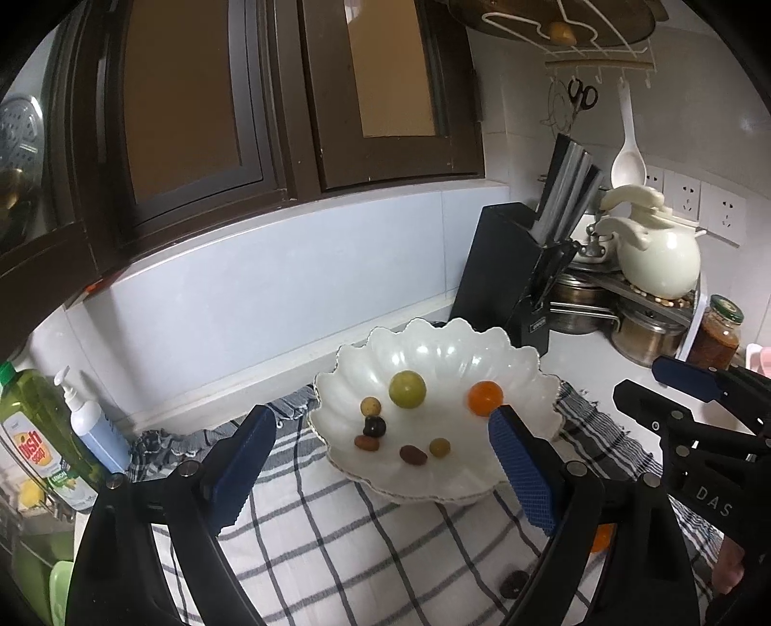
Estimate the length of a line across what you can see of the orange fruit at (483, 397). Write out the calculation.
Actual size ≈ 4.7 cm
Endpoints: (469, 410), (499, 385)
Size in pixels = √((499 − 469)² + (410 − 385)²) = 39 px
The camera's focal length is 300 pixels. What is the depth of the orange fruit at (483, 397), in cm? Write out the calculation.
Depth = focal length × actual size / size in pixels = 300 × 4.7 / 39 = 36.2 cm
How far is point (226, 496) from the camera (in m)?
0.07
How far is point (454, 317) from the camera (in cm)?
50.3
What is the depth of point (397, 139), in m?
0.43
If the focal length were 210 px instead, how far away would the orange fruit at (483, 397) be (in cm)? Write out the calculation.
Depth = focal length × actual size / size in pixels = 210 × 4.7 / 39 = 25.3 cm
